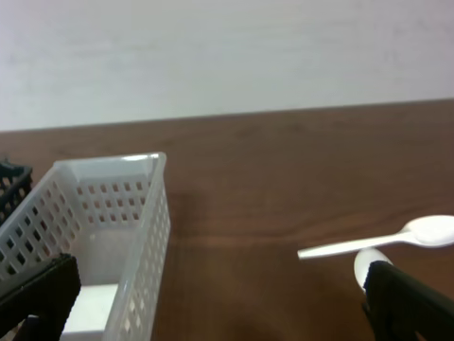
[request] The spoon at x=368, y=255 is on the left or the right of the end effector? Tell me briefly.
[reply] For the spoon at x=368, y=255, it's right.
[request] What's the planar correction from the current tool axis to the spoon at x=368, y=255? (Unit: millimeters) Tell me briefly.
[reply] Shift 141 mm right and 125 mm down.
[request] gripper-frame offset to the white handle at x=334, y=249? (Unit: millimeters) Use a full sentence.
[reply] It's 113 mm right, 128 mm down and 174 mm forward in the gripper's frame.
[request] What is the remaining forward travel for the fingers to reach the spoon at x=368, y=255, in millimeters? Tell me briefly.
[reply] 161 mm from the fingertips.
